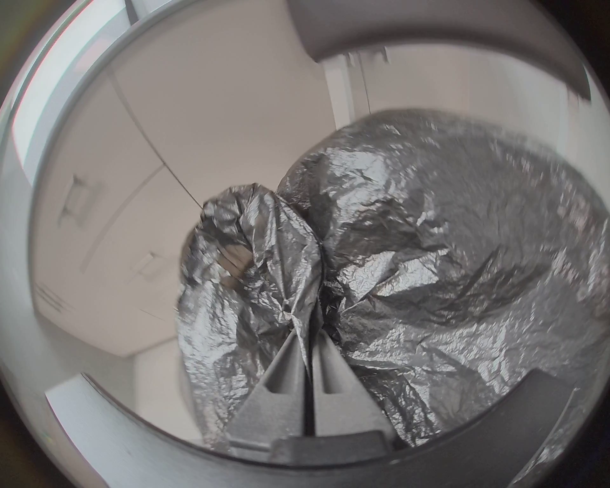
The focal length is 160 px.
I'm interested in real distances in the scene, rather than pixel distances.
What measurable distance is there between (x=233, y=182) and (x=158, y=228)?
0.189 m

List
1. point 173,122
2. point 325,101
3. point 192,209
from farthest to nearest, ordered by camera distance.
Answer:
point 192,209 → point 325,101 → point 173,122

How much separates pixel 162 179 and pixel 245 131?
16.4 centimetres

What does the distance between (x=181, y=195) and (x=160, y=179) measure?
0.047 meters

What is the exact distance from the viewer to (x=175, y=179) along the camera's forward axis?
22.1 cm

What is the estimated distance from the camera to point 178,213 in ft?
0.855

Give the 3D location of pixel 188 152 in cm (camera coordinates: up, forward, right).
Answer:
(14.5, 20.5, -18.5)

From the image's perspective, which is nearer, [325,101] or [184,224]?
[325,101]

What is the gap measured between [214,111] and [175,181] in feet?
0.431

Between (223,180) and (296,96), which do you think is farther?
(223,180)

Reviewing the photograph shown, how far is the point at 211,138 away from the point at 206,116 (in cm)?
3.5

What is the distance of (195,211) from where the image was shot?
10.76 inches

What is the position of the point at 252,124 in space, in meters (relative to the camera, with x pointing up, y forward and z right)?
(0.186, 0.213, -0.082)

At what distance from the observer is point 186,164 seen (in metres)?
0.214

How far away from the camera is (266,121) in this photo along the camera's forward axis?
0.216 metres

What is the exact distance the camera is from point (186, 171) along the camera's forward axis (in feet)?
0.727

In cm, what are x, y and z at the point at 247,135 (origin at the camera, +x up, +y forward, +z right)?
(17.3, 22.2, -9.2)

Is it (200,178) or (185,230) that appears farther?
(185,230)

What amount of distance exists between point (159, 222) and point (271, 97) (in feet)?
0.997

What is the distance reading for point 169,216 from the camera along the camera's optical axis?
25.8 centimetres

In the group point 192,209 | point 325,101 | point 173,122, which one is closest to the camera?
point 173,122

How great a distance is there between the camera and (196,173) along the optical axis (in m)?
0.231

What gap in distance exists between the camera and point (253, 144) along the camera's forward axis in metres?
0.236
